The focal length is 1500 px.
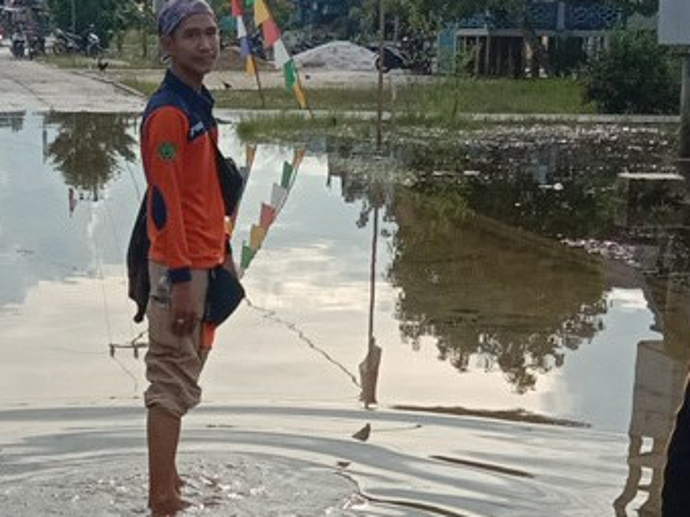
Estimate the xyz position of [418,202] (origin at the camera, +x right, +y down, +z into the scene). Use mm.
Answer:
(692, -530, 14329)

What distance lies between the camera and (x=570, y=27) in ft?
128

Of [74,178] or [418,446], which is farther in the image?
[74,178]

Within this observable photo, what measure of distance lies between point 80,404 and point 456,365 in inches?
80.9

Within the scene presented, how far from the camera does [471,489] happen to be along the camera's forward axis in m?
5.78

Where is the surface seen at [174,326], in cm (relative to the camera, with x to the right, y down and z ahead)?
(-61, 24, 529)

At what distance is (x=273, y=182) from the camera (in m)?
16.3

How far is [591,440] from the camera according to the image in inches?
255

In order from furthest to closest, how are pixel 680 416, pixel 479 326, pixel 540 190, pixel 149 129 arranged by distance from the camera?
pixel 540 190 > pixel 479 326 > pixel 149 129 > pixel 680 416

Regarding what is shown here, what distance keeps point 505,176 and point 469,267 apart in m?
5.84

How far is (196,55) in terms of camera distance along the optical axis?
205 inches

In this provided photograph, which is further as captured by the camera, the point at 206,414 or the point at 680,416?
the point at 206,414

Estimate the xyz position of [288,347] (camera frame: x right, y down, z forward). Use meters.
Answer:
(-0.31, 0.49, 8.23)

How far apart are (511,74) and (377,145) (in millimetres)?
21076

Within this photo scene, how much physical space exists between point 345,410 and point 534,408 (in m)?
0.88

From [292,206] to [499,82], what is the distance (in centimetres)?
2110

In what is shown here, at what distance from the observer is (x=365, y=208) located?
14107 mm

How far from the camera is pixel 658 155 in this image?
18.9 m

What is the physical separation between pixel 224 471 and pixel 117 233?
6728 mm

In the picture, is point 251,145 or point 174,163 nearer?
point 174,163

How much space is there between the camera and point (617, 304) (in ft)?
31.0

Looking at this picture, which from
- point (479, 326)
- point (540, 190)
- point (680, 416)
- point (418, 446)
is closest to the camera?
point (680, 416)

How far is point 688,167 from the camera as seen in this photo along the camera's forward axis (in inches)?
619
